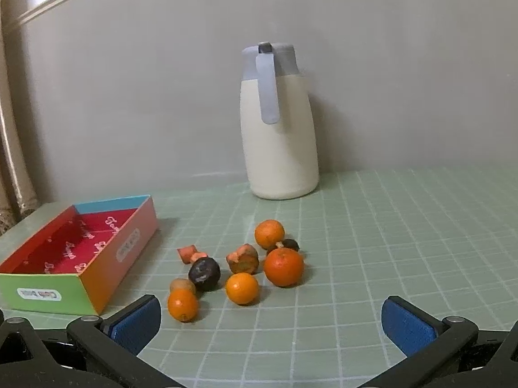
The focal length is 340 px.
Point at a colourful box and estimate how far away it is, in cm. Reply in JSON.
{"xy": [101, 232], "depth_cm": 54.3}
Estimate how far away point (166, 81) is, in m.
0.67
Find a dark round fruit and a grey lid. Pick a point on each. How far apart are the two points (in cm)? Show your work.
Dark round fruit: at (203, 275), depth ≈ 35.8 cm
Grey lid: at (284, 53), depth ≈ 50.0 cm
Difference in the image plane ≈ 34.1 cm
Depth difference = 50.0 - 35.8 = 14.2 cm
Distance = sqrt(difference in the image plane^2 + depth difference^2) = sqrt(34.1^2 + 14.2^2) = 36.9 cm
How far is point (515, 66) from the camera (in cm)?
54.9
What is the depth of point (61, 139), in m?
0.75
